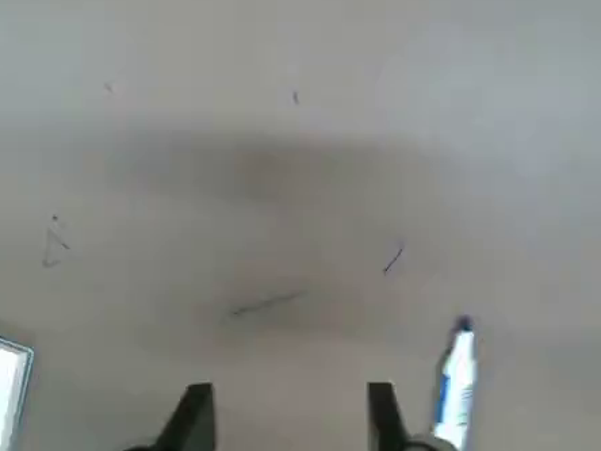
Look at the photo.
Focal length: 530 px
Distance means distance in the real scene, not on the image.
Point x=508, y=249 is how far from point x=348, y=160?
about 9.7 centimetres
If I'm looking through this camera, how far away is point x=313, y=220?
about 28.7 centimetres
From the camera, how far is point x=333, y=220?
about 28.5 centimetres
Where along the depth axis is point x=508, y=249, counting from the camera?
about 27.2 centimetres
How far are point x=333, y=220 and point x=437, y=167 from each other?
about 6.2 centimetres
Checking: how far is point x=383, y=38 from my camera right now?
about 26.6 centimetres
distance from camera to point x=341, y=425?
about 30.2 centimetres
